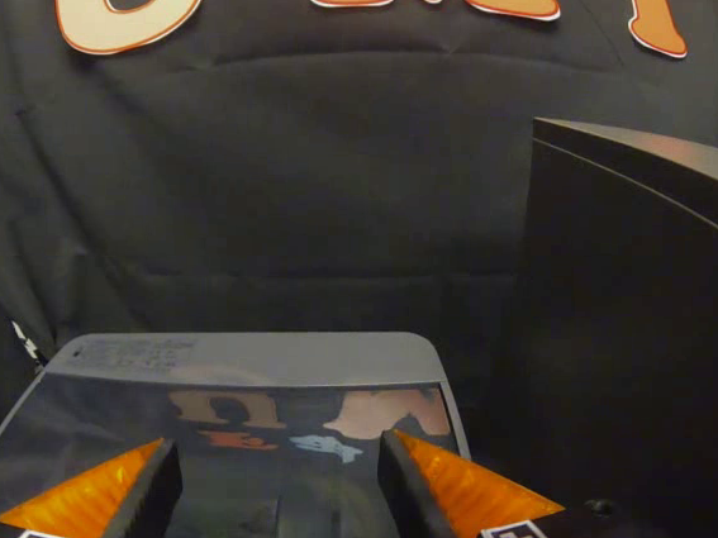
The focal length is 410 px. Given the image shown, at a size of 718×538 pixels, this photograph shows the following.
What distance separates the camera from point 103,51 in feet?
1.624

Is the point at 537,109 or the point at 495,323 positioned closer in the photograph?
the point at 537,109

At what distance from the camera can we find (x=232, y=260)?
0.695m

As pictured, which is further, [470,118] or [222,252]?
[222,252]

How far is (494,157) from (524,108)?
0.105 meters

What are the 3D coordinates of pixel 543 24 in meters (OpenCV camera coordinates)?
(0.308, -0.424, 0.483)

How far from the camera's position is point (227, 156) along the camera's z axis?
0.600 meters

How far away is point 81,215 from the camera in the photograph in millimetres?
667

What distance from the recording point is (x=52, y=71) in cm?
51.3

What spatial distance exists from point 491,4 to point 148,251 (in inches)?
30.09

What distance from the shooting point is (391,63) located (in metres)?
0.527

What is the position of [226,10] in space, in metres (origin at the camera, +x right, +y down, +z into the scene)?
(-0.171, -0.442, 0.477)

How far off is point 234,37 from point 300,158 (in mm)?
240

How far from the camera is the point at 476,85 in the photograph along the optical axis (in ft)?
1.777

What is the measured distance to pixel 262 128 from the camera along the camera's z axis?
0.576 metres

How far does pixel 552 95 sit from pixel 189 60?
0.558m

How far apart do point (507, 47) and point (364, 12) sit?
0.216 m

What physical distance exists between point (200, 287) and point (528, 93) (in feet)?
2.241

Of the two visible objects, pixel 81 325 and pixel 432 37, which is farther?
pixel 81 325

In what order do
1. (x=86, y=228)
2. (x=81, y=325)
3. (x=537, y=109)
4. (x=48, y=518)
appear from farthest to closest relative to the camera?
(x=81, y=325) → (x=86, y=228) → (x=537, y=109) → (x=48, y=518)

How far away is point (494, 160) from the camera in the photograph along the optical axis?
60.1 centimetres

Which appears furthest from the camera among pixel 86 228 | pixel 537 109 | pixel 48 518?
pixel 86 228

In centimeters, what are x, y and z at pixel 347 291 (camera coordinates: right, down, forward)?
(-1.9, 4.5, 72.0)
